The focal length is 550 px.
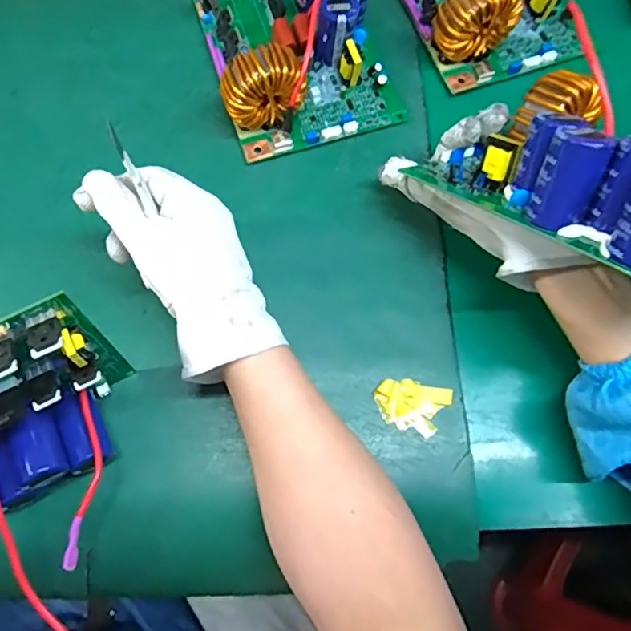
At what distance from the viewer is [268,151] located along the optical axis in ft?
1.448

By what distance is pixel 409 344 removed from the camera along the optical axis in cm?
40.8

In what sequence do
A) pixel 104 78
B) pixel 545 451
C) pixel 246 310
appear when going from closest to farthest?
pixel 246 310 < pixel 545 451 < pixel 104 78

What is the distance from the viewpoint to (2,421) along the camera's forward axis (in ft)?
0.959

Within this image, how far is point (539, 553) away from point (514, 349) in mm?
680

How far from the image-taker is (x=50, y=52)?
0.454 meters

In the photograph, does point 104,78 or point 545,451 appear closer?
point 545,451

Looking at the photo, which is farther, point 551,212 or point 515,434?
point 515,434

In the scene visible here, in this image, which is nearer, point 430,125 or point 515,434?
point 515,434

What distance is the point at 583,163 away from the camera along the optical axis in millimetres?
306

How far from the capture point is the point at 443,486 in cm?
38.6

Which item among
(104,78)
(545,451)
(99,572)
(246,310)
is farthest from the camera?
(104,78)

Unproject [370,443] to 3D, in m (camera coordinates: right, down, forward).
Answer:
(0.037, 0.088, 0.389)

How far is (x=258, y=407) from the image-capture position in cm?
32.0

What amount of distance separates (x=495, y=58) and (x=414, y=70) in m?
0.069

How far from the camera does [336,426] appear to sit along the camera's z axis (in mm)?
339

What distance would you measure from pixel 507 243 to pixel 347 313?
11.9cm

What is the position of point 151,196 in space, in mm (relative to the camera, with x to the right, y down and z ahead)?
(-98, -71, 316)

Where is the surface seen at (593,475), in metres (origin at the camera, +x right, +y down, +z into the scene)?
(0.174, 0.100, 0.372)

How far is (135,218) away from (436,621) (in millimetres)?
283

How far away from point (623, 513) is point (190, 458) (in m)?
0.289

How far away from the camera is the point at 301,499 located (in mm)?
322

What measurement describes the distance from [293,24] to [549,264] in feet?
0.943
